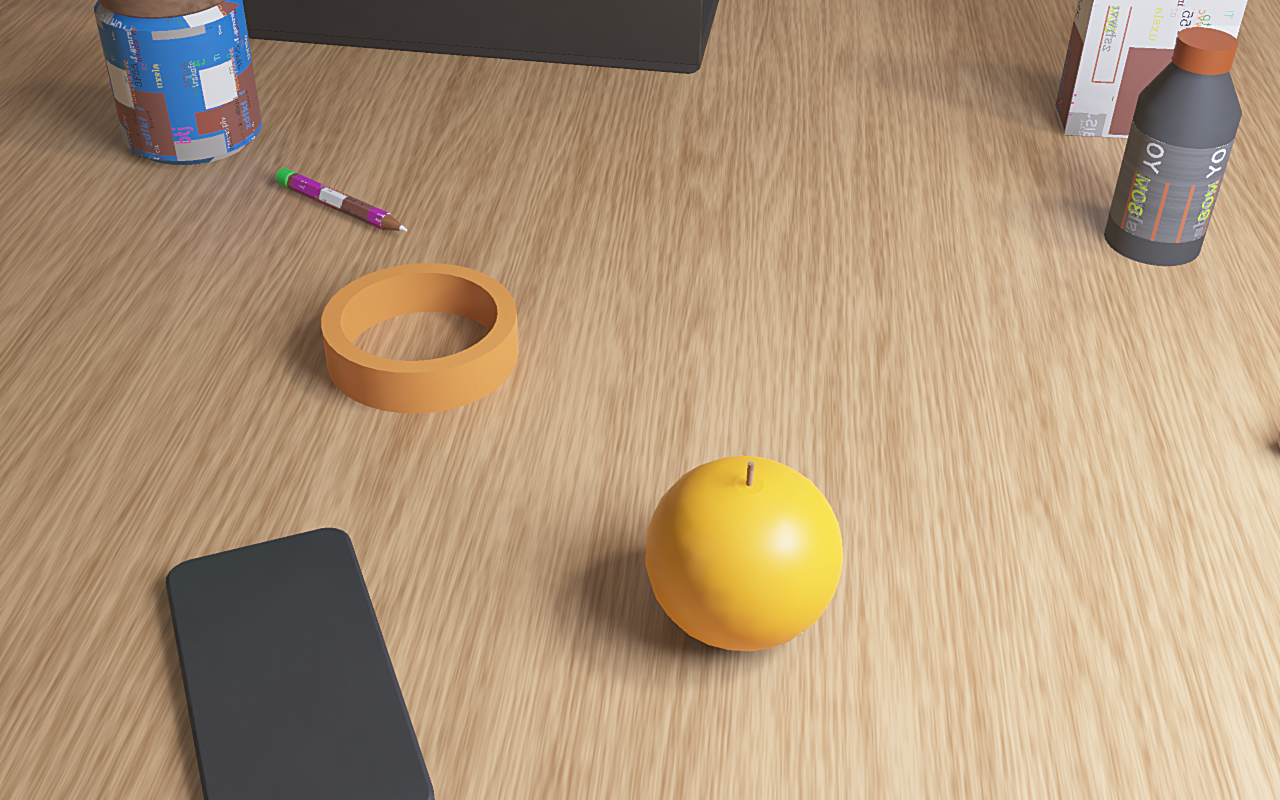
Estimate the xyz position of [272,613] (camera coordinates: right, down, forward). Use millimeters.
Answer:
(-144, 84, 556)

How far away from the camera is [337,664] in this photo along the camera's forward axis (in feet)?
1.757

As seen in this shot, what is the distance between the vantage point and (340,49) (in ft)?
3.250

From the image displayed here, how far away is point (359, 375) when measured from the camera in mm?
664

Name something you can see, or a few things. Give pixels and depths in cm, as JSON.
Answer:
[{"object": "bottle", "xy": [1177, 153], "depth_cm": 74.3}]

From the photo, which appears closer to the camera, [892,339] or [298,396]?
[298,396]

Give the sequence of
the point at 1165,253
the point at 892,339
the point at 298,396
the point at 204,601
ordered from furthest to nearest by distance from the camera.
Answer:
the point at 1165,253 → the point at 892,339 → the point at 298,396 → the point at 204,601

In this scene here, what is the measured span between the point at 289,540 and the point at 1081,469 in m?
0.352

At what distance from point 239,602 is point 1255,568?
16.47 inches

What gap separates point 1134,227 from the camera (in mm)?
778

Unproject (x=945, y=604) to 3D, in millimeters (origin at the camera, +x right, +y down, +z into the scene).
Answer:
(124, 83, 577)

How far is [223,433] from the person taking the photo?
656 millimetres

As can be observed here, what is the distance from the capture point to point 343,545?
0.586 metres

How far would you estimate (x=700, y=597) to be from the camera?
0.518 meters

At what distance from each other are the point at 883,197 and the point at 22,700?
538mm

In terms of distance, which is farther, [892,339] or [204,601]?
[892,339]

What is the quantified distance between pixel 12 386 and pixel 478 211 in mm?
269

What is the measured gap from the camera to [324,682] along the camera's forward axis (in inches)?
20.80
